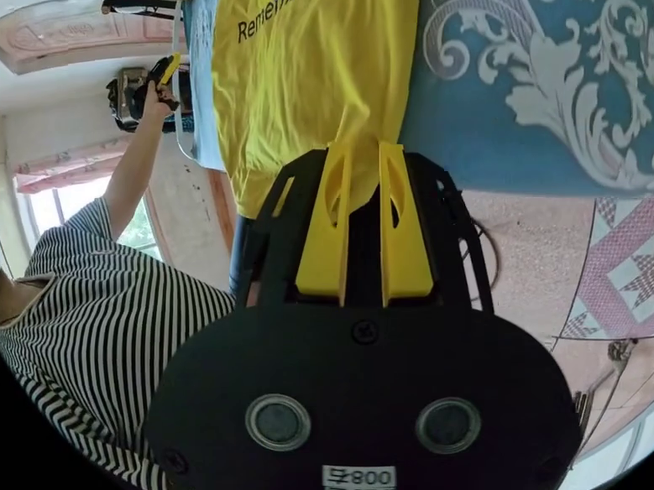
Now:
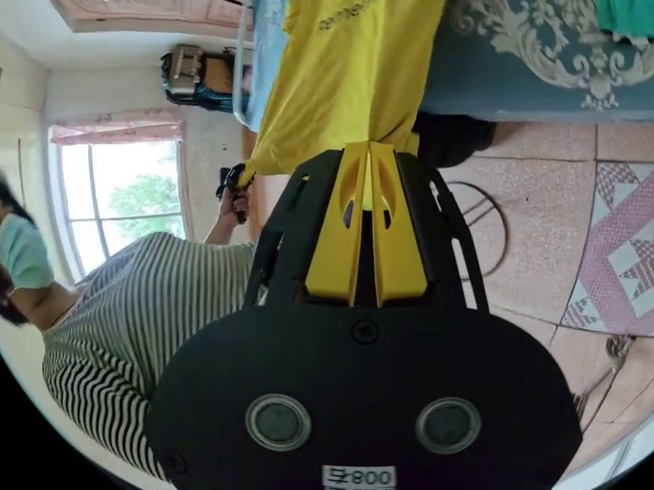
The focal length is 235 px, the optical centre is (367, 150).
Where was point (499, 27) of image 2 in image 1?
[522, 69]
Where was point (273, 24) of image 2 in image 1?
[203, 42]
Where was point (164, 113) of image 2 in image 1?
[120, 144]
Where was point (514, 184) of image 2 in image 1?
[503, 207]
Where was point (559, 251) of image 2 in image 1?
[555, 272]
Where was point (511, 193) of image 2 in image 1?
[500, 217]
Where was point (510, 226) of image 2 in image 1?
[500, 251]
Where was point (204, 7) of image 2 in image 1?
[140, 26]
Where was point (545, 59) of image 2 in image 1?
[607, 147]
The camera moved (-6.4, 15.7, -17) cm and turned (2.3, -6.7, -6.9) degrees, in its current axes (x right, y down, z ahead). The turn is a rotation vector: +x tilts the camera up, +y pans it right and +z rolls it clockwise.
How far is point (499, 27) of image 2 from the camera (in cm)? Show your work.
Same point in image 1: (522, 69)
Lens distortion: too large to triangulate
Depth: about 31.8 cm
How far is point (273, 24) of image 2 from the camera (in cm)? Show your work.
Same point in image 1: (203, 42)
Lens distortion: too large to triangulate
Depth: about 110.4 cm
